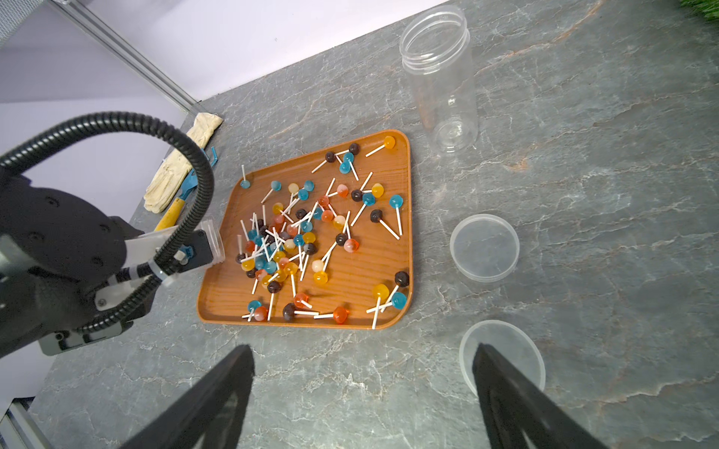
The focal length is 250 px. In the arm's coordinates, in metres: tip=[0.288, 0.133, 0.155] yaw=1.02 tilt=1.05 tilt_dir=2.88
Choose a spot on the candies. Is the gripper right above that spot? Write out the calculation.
Candies: at (281, 241)
Going straight down, the gripper lands at: (439, 368)
Error right in the picture ≈ -0.179 m
Error up in the picture ≈ 0.133 m
Picture right, in the arm's axes = (cos(yaw), sin(yaw)) = (cos(1.02), sin(1.02)) = (0.523, 0.852)
Picture up, in the arm's axes = (-sin(yaw), cos(yaw)) = (-0.852, 0.523)
Move = error right × picture right + error up × picture up = -0.179 × (0.523, 0.852) + 0.133 × (-0.852, 0.523) = (-0.207, -0.083) m
Target = tip + move = (0.288, 0.133) + (-0.207, -0.083) = (0.081, 0.050) m
Length of the move = √((-0.207)² + (-0.083)²) = 0.223 m
Lined up (within 0.02 m)? 0.223 ≥ 0.02, so no
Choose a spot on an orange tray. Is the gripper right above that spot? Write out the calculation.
Orange tray: at (369, 268)
Going straight down, the gripper lands at: (439, 368)
Error right in the picture ≈ -0.059 m
Error up in the picture ≈ 0.087 m
Picture right, in the arm's axes = (cos(yaw), sin(yaw)) = (cos(1.02), sin(1.02)) = (0.523, 0.852)
Picture up, in the arm's axes = (-sin(yaw), cos(yaw)) = (-0.852, 0.523)
Move = error right × picture right + error up × picture up = -0.059 × (0.523, 0.852) + 0.087 × (-0.852, 0.523) = (-0.105, -0.005) m
Target = tip + move = (0.288, 0.133) + (-0.105, -0.005) = (0.183, 0.128) m
Length of the move = √((-0.105)² + (-0.005)²) = 0.105 m
Lined up (within 0.02 m)? 0.105 ≥ 0.02, so no
